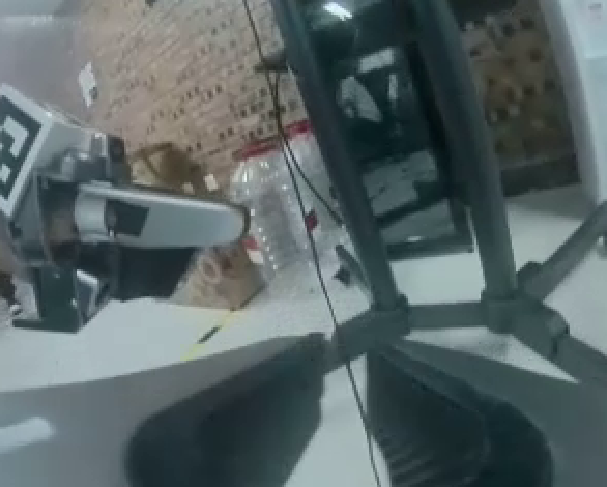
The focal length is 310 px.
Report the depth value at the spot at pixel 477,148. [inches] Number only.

13.9

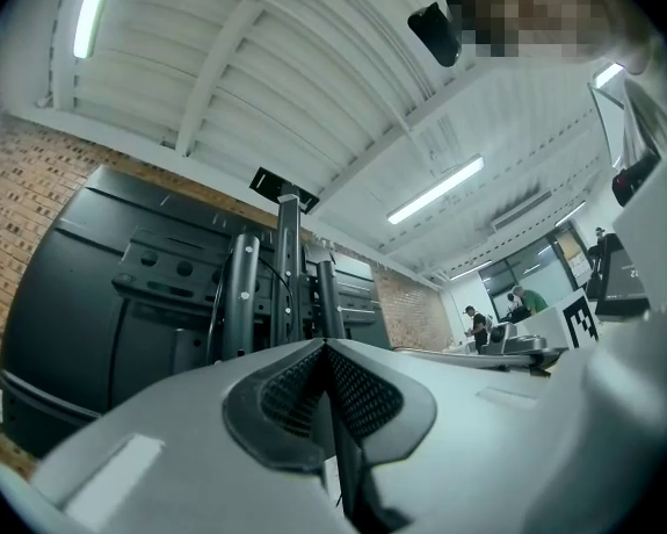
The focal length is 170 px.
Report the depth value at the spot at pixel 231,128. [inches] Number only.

42.3

